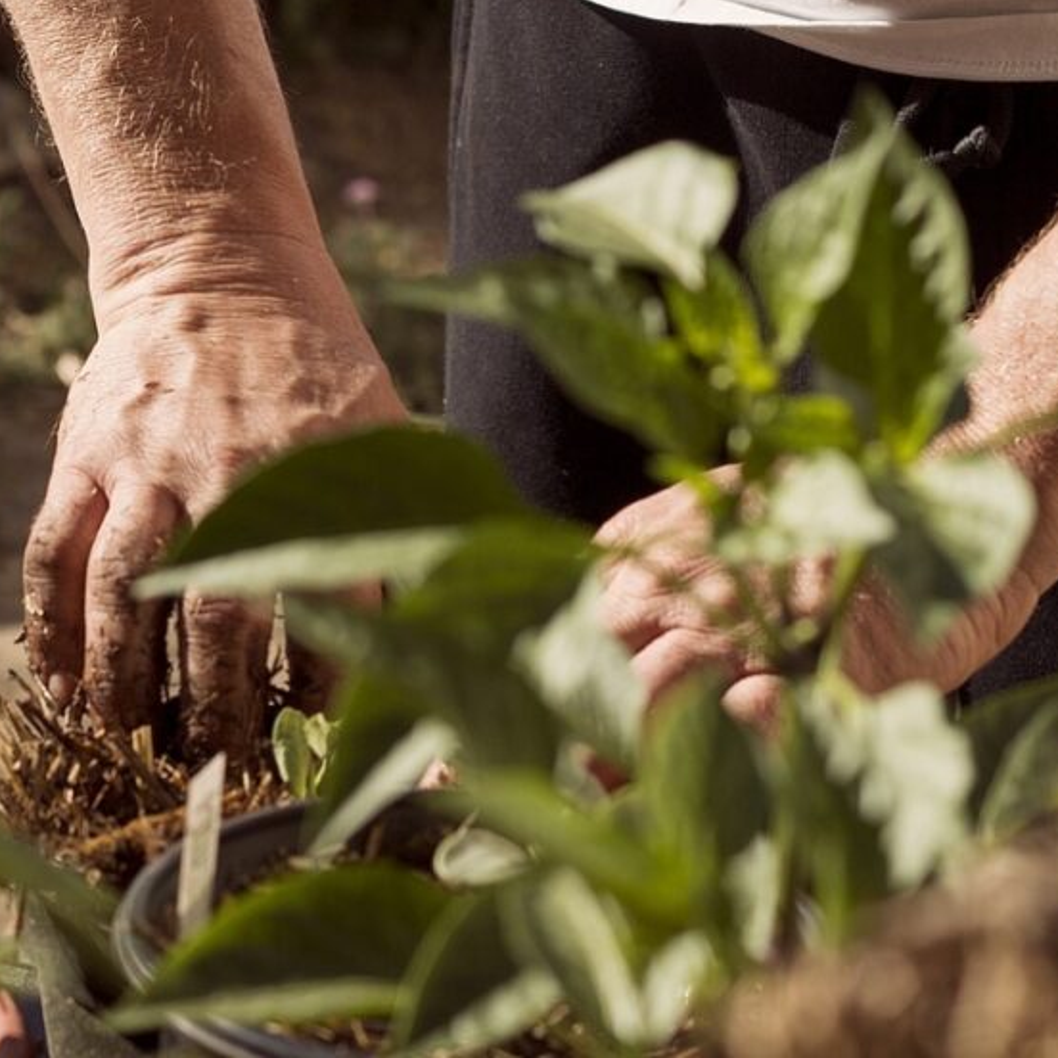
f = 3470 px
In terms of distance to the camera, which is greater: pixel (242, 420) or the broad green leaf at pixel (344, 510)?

pixel (242, 420)

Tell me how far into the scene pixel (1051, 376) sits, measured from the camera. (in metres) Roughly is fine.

about 1.4 metres

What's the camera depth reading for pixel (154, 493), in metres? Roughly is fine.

about 1.4 metres

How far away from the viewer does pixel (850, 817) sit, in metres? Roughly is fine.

about 0.9 metres

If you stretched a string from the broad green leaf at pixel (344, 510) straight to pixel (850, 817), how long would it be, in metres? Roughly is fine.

about 0.2 metres

